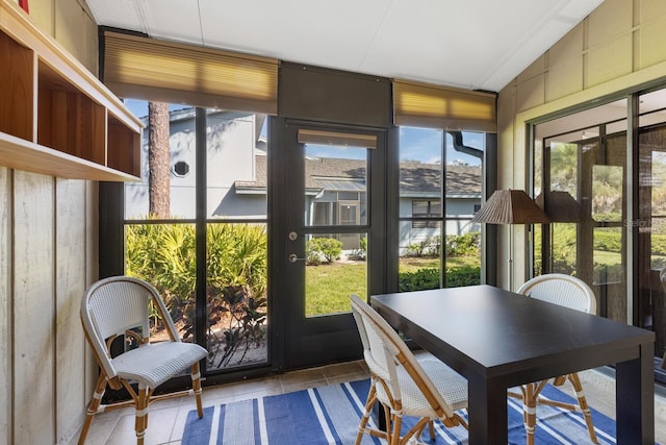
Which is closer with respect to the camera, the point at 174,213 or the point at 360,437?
the point at 360,437

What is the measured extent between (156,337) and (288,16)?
238cm

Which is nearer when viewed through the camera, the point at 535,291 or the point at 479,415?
the point at 479,415

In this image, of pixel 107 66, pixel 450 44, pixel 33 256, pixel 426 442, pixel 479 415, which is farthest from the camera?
pixel 450 44

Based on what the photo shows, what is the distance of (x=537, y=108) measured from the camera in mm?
2768

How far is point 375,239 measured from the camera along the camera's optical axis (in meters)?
2.83

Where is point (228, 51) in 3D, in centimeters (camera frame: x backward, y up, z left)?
(-237, 125, 77)

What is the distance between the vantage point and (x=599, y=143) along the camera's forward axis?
2.40 metres

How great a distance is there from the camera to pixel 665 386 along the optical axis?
6.63 feet

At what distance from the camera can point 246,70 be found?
239cm

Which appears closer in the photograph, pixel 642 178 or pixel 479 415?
pixel 479 415

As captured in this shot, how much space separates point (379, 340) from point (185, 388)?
5.79ft

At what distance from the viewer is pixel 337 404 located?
2.13 metres

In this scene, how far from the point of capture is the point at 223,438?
1816 mm

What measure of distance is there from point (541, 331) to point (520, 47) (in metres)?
2.34

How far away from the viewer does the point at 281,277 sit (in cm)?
256

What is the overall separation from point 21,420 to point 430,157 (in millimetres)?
3122

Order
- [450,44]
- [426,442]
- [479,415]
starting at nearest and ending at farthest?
[479,415], [426,442], [450,44]

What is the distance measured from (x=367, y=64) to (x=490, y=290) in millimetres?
1951

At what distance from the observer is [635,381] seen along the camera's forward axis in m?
1.26

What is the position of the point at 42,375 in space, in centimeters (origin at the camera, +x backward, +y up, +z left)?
(-152, -72, 137)

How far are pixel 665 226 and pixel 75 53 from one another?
370 centimetres

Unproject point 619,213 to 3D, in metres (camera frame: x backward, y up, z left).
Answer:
(-2.26, 0.07, -2.01)
